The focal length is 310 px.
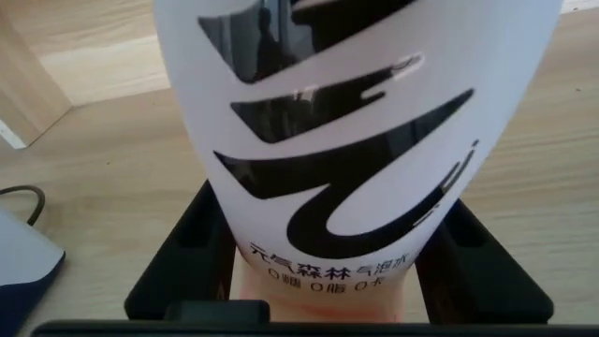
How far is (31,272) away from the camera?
22.2 centimetres

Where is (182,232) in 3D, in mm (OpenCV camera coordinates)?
(-33, 18, 85)

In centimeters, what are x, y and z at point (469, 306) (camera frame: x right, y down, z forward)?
(3.9, 3.2, 6.9)

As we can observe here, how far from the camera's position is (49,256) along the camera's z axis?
0.232 m

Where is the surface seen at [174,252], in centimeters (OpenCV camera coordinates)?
(-3.2, 2.2, 8.0)

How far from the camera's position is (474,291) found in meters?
0.068

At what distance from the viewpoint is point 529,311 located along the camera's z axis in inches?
2.53

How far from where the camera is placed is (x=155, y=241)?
0.230 metres

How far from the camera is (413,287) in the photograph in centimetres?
16.8

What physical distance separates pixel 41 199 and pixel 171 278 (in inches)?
12.07

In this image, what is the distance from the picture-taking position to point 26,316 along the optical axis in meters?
0.205

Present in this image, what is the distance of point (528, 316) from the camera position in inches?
2.51

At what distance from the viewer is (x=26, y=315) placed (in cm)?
20.6
